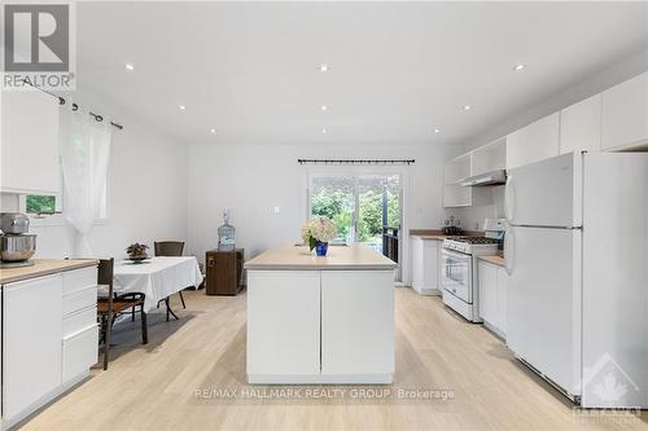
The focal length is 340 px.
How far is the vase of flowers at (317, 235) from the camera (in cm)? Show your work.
Edge pixels: (319, 215), (319, 256)
Real span ≈ 33.9 cm
Apparent span = 256 - 215 = 41 px
Distance from the camera = focal length · real span / apparent span = 340 · 33.9 / 41 = 281.1 cm
